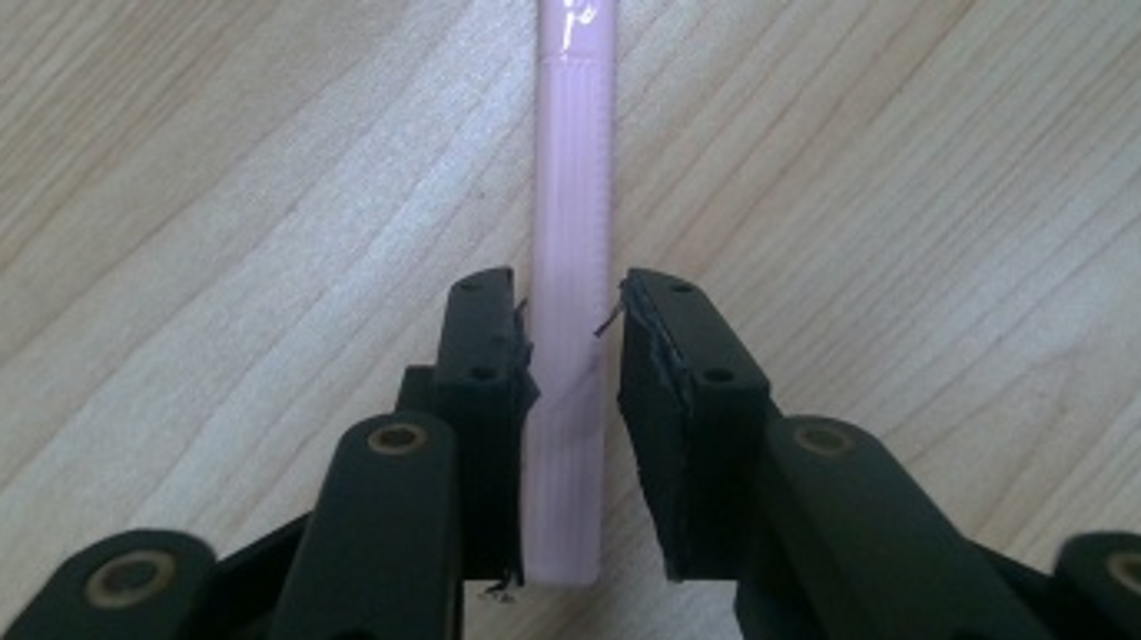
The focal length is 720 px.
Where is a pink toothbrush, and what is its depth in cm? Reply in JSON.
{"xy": [572, 256], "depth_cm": 11.6}
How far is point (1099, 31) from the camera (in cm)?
12.5
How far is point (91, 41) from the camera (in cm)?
11.9
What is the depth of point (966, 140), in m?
0.125
